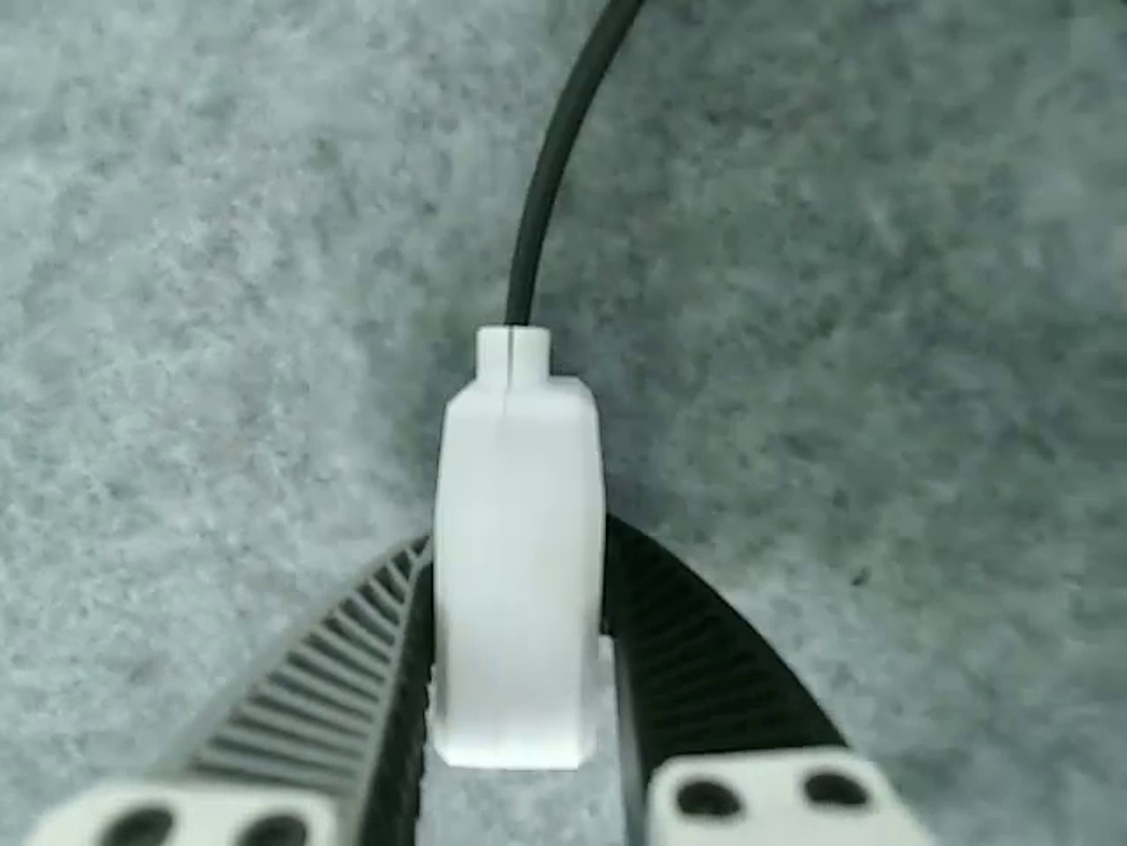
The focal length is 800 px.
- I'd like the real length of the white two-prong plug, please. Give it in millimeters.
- The longest measurement of the white two-prong plug is around 56 mm.
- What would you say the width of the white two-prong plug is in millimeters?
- A gripper closing on the white two-prong plug needs an opening of about 21 mm.
